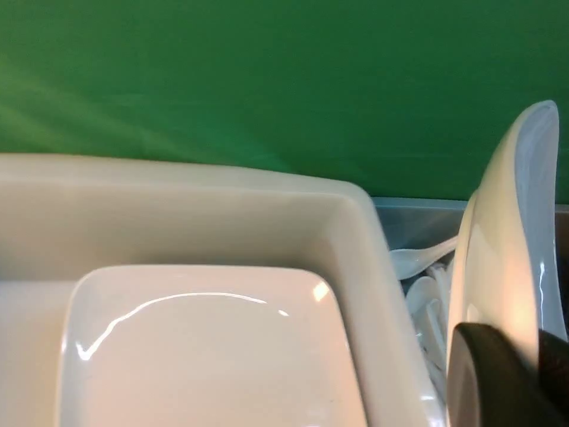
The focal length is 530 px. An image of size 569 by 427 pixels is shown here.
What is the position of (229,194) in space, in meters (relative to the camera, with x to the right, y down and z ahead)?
(-0.046, -0.016, 0.449)

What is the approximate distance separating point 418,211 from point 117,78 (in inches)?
14.02

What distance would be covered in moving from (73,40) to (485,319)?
0.303 metres

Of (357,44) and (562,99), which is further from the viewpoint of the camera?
(562,99)

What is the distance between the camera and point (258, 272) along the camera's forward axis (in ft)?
1.587

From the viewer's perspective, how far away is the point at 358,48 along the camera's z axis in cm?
37.9

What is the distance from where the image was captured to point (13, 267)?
1.572 feet

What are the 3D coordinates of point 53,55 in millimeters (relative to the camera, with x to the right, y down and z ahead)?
(-142, -97, 337)

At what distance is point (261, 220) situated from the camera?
1.585ft

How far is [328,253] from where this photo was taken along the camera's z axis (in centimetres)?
51.9

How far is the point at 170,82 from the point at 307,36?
0.099m

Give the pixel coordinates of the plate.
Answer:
[505, 237]

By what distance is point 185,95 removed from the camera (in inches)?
15.19

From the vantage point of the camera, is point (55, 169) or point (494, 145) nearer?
point (55, 169)

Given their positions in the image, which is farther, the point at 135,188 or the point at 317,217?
the point at 317,217

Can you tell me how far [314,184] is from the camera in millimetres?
483

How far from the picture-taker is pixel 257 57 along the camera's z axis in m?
0.368

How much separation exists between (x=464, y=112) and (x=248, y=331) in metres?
0.267
